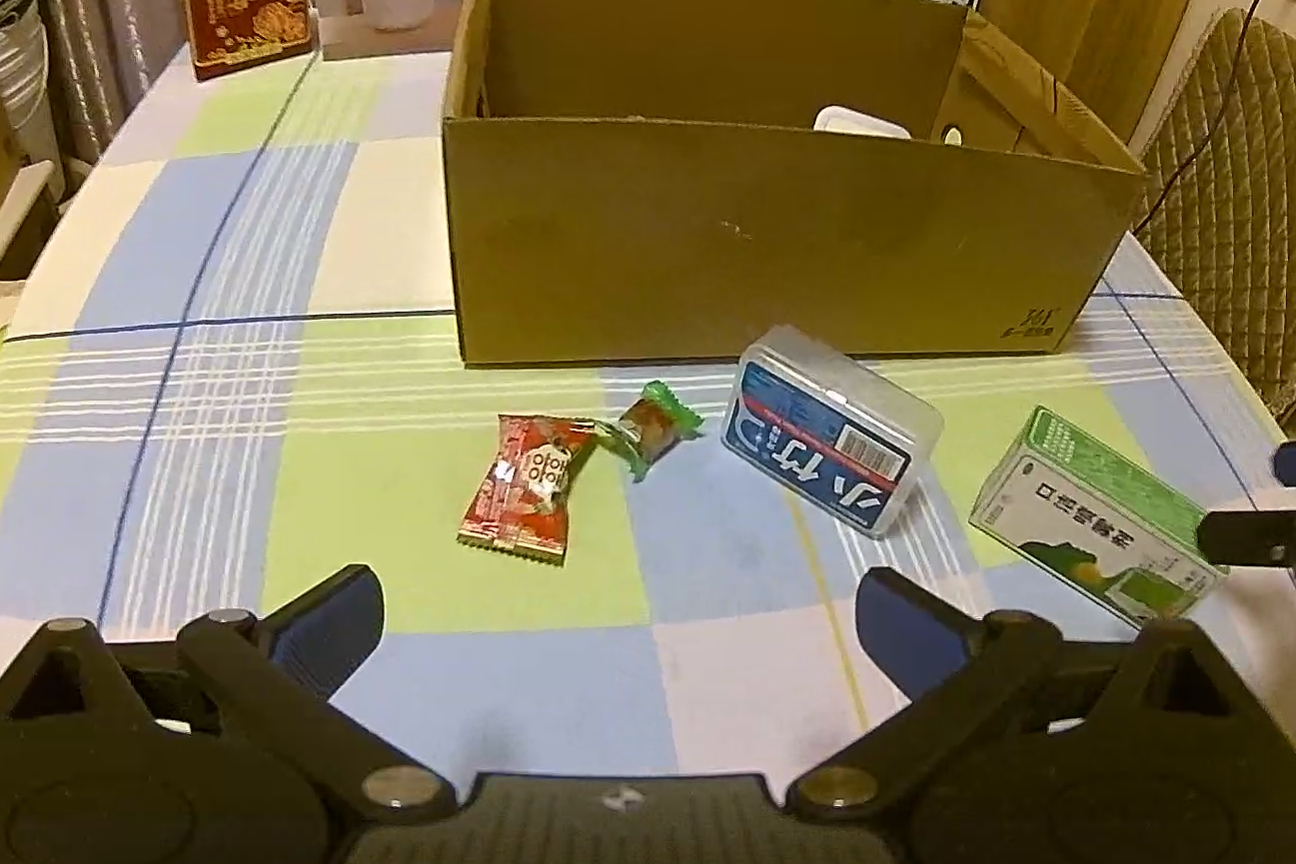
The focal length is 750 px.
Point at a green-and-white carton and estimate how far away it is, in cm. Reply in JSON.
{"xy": [1100, 516], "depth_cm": 26.1}
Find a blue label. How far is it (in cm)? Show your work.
Location: (829, 438)
Opposite edges: (736, 399), (890, 495)
Size in pixels = √((890 - 736)² + (495 - 399)²) = 181 px
Actual size ≈ 7.5 cm
Depth = focal length × actual size / size in pixels = 750 × 7.5 / 181 = 31.1 cm
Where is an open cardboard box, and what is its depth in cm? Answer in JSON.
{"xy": [771, 238], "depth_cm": 30.4}
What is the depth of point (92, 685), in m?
0.065
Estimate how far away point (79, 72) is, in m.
1.183
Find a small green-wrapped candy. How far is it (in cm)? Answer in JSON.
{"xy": [651, 430], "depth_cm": 31.8}
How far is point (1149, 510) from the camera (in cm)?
25.0
